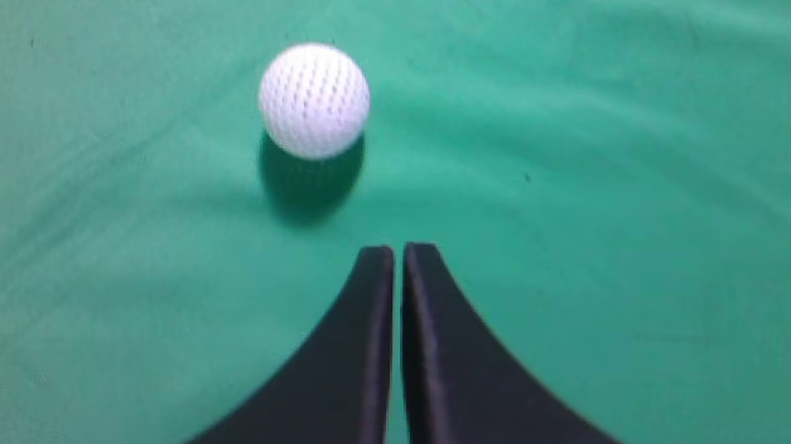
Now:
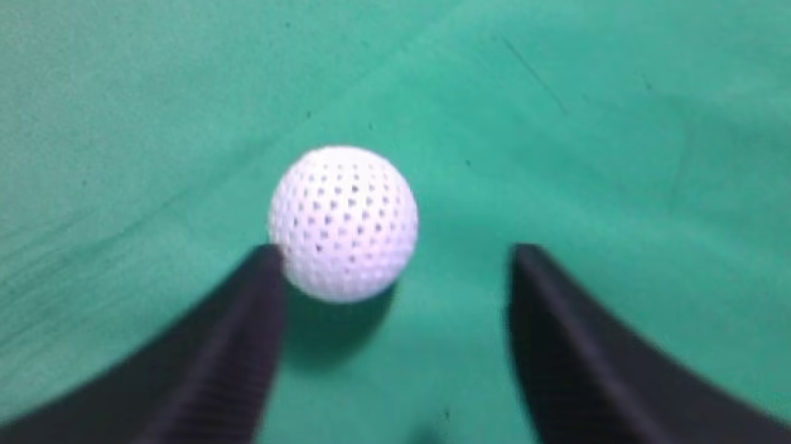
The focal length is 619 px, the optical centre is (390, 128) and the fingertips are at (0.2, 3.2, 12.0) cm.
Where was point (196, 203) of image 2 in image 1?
[207, 110]
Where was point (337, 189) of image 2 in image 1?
[300, 73]
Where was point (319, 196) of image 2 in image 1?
[289, 80]
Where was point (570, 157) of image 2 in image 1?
[488, 50]
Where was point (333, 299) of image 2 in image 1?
[308, 155]
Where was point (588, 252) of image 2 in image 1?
[507, 120]
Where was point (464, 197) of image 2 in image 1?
[409, 87]
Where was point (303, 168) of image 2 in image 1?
[280, 62]
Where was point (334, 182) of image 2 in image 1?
[299, 68]
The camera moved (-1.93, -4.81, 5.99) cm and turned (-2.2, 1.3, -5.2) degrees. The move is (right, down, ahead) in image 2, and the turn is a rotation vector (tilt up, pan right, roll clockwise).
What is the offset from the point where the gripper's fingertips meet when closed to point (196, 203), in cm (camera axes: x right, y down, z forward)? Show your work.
Same point in image 1: (207, 110)
Lens distortion: small
Corrected for the turn = (207, 110) rotated by (2.2, -1.3, 5.2) degrees = (195, 69)
Shift in y = 69 − 203 = -134 px
Pixels from centre = 69 − 128 = -59 px
Depth = (focal length × move down − pixels from centre × move ahead) / shift = (619 × (-4.81) − (-59) × 5.99) / (-134) = (-2977.39 − (-353.41)) / (-134) = -2623.98 / (-134) = 19.6 cm
Right of the camera = (x − centre x) × depth / focal length = (196 − 390) × 19.6 / 619 = -6.1 cm
Down from the camera = (y − centre y) × depth / focal length = (203 − 128) × 19.6 / 619 = 2.4 cm
Offset = (right, down, depth) − fingertips = (-6.1, 2.4, 19.6) − (0.2, 3.2, 12.0) = (-6.3, -0.8, 7.6) cm
Between the fingers? no
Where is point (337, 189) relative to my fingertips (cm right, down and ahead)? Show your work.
Same point in image 1: (300, 73)
Lens distortion: small
Corrected for the turn = (300, 73) rotated by (2.2, -1.3, 5.2) degrees = (292, 40)
Shift in y = 40 − 189 = -149 px
Pixels from centre = 40 − 128 = -88 px
Depth = (focal length × move down − pixels from centre × move ahead) / shift = (619 × (-4.81) − (-88) × 5.99) / (-149) = (-2977.39 − (-527.12)) / (-149) = -2450.27 / (-149) = 16.4 cm
Right of the camera = (x − centre x) × depth / focal length = (337 − 390) × 16.4 / 619 = -1.4 cm
Down from the camera = (y − centre y) × depth / focal length = (189 − 128) × 16.4 / 619 = 1.6 cm
Offset = (right, down, depth) − fingertips = (-1.4, 1.6, 16.4) − (0.2, 3.2, 12.0) = (-1.6, -1.6, 4.4) cm
Between the fingers? no
